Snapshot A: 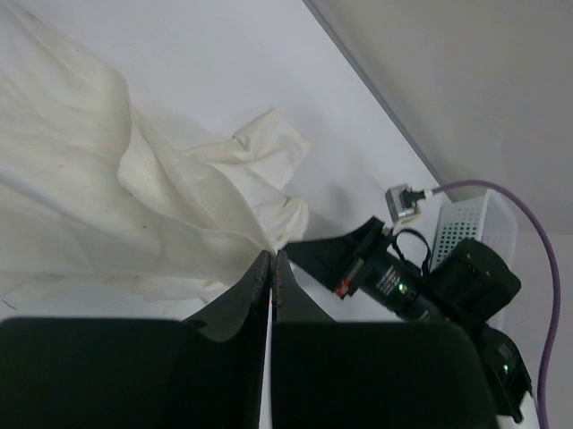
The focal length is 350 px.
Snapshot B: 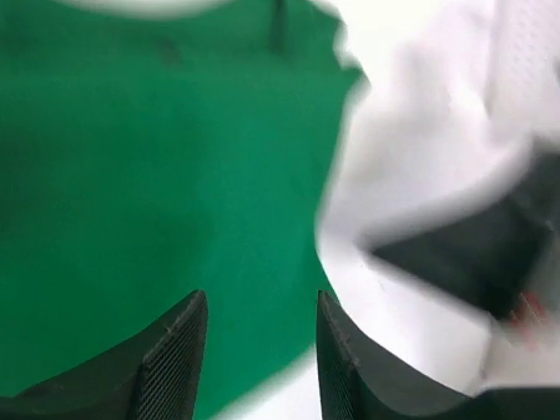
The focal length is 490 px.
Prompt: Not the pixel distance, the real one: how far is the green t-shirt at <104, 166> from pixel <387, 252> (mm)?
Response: 155

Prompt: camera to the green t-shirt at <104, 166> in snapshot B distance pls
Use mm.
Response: 201

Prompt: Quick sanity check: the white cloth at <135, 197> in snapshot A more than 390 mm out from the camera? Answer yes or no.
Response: No

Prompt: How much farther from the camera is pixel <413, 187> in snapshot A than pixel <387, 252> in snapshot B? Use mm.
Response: 429

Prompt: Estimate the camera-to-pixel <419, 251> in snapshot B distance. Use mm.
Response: 269

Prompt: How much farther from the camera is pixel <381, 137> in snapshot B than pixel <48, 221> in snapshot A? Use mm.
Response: 111

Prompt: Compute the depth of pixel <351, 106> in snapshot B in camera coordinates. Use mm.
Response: 327

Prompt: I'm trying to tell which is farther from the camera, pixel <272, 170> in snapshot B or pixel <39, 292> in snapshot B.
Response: pixel <272, 170> in snapshot B

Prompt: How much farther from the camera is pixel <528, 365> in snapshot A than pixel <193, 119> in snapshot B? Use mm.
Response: 565

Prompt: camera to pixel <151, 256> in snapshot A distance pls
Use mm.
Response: 284

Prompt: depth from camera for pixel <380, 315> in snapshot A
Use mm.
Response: 641

